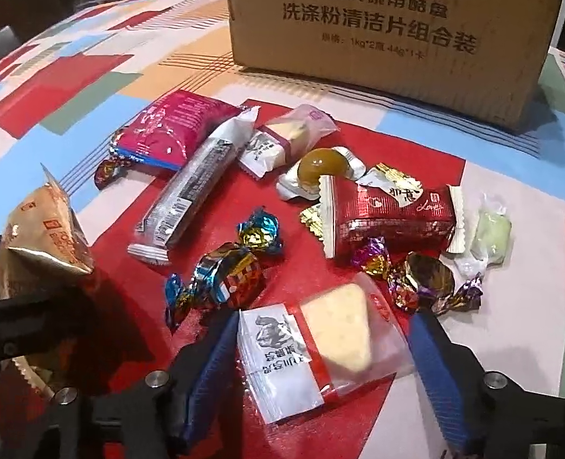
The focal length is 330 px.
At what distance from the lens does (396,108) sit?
0.21 meters

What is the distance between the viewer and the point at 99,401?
0.07m

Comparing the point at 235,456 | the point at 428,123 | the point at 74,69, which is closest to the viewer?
the point at 235,456

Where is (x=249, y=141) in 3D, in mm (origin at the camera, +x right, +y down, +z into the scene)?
(-20, -51, 190)

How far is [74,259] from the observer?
3.67 inches

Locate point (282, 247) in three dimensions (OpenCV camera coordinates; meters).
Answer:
(0.000, 0.008, 0.150)

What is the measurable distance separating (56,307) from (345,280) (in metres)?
0.11

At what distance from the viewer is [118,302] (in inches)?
5.50

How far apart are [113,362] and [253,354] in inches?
2.59

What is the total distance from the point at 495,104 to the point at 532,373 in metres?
0.17

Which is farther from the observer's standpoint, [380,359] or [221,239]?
[221,239]

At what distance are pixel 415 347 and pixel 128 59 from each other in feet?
1.35

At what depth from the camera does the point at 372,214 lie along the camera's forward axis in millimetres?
129

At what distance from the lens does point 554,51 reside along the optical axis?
32.2cm

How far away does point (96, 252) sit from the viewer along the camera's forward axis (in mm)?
159

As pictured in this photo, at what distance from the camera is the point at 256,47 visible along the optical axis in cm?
23.9

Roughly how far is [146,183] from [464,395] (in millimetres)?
187

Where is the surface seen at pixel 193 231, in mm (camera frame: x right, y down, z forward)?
(-44, 1, 161)

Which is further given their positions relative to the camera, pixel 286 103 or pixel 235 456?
pixel 286 103

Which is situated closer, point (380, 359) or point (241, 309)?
point (380, 359)

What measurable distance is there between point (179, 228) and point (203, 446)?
9.1 centimetres

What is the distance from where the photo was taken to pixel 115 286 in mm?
145

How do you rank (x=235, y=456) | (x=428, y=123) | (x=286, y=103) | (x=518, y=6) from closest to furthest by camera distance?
(x=235, y=456) → (x=518, y=6) → (x=428, y=123) → (x=286, y=103)
